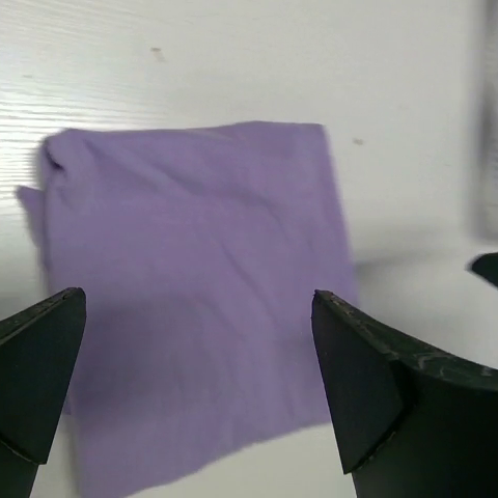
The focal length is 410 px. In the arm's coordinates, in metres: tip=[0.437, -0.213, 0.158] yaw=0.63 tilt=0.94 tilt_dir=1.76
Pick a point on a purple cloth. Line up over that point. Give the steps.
Purple cloth: at (199, 238)
Spot straight below the gripper: (97, 264)
Error right in the picture ≈ 0.077 m
Error up in the picture ≈ 0.017 m
Picture right, in the arm's axes = (cos(yaw), sin(yaw)) = (cos(0.63), sin(0.63)) = (0.808, 0.589)
Picture up, in the arm's axes = (-sin(yaw), cos(yaw)) = (-0.589, 0.808)
Move = error right × picture right + error up × picture up = 0.077 × (0.808, 0.589) + 0.017 × (-0.589, 0.808) = (0.052, 0.059) m
Target = tip + move = (0.437, -0.213) + (0.052, 0.059) = (0.489, -0.154) m
Length of the move = √(0.052² + 0.059²) = 0.079 m
Already lined up (within 0.02 m)? 0.079 ≥ 0.02, so no
